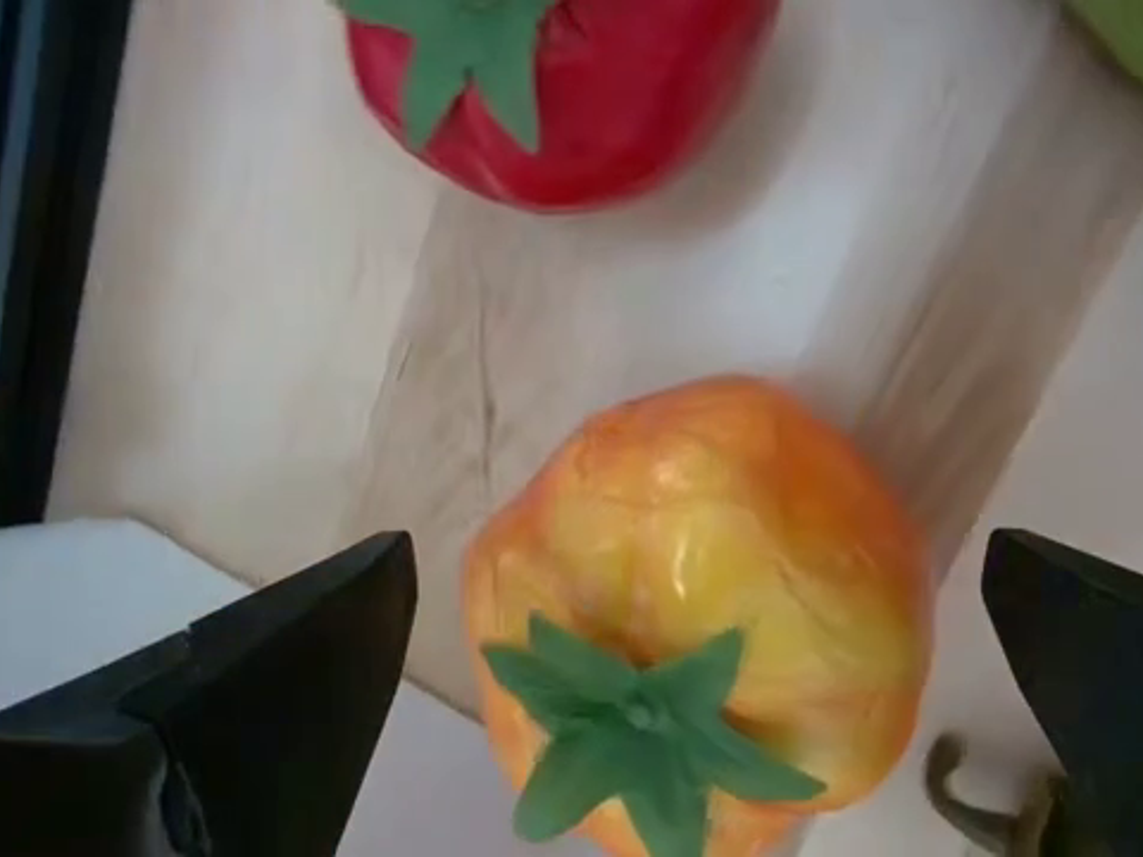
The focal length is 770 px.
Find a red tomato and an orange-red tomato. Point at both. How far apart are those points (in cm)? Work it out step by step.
Red tomato: pixel (563, 84), depth ≈ 11.0 cm
Orange-red tomato: pixel (694, 605), depth ≈ 10.8 cm
Difference across the image ≈ 7.6 cm
Depth difference = 11.0 - 10.8 = 0.2 cm
Total distance = sqrt(difference across the image^2 + depth difference^2) = sqrt(7.6^2 + 0.2^2) = 7.6 cm
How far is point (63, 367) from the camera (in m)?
0.213
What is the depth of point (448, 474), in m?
0.183
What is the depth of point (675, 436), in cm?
11.4
